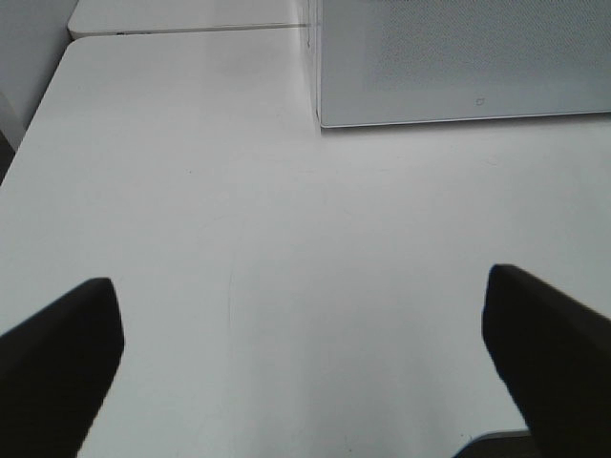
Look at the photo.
Estimate the camera's range to the surface at [341, 281]. I need it in cm.
41.5
I'd like the distance from the camera to the surface at [52, 298]. I need it in cm.
40.9
Camera-to-surface at [403, 180] range? I need it in cm.
49.2
What's the depth to the surface at [589, 219]? I need it in cm.
45.3
Quick one: depth of the surface at [483, 281]? I need it in cm.
41.2
60 cm — is the surface at [462, 408] closer than that to the camera?
yes
